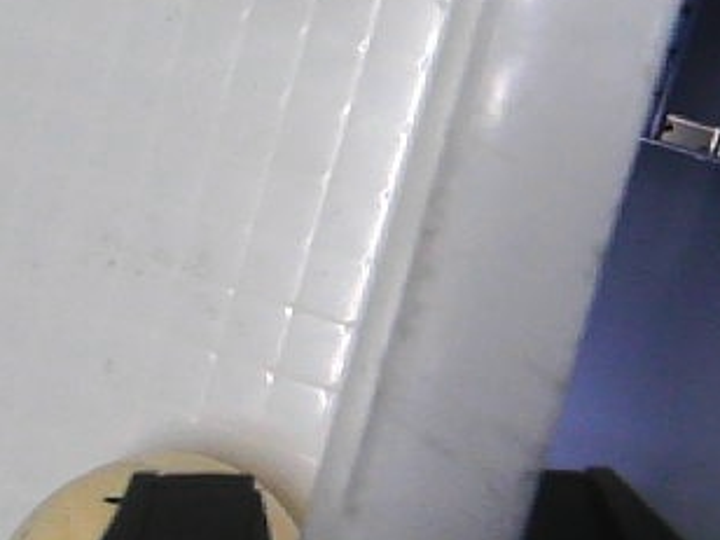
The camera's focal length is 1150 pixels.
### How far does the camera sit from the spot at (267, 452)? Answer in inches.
13.2 in.

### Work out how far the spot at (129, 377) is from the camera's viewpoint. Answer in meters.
0.341 m.

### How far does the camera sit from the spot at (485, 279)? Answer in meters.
0.081 m.

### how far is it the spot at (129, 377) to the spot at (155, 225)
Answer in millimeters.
46 mm.

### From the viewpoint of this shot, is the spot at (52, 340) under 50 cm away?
Yep.

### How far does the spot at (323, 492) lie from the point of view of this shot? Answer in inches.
3.4 in.

